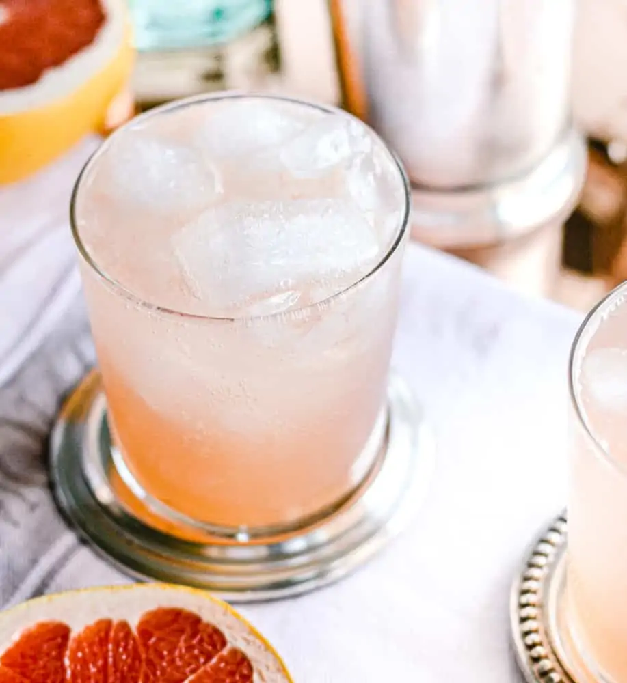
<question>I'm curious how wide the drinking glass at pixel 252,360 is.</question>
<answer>I'd say 7 cm.</answer>
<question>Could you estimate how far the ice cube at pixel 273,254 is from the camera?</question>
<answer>Looks like 36 cm.</answer>
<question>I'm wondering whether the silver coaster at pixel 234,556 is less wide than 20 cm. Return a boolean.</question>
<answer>True</answer>
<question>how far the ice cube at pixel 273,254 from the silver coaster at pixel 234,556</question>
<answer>~9 cm</answer>
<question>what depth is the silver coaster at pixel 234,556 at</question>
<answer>Looks like 40 cm.</answer>
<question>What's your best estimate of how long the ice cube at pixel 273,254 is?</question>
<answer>Maybe 5 cm.</answer>
